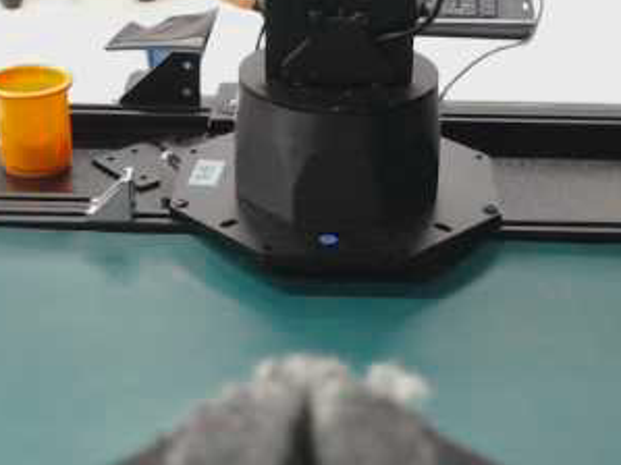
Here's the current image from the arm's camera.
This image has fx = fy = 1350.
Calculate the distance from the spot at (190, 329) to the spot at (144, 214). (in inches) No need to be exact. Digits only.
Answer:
5
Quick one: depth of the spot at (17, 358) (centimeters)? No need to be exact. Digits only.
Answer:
71
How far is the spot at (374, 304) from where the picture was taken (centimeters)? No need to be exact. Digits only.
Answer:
77
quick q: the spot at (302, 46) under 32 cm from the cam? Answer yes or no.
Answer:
no
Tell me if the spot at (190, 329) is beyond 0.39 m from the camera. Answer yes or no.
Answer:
yes
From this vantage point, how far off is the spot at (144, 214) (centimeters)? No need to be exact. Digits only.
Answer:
85
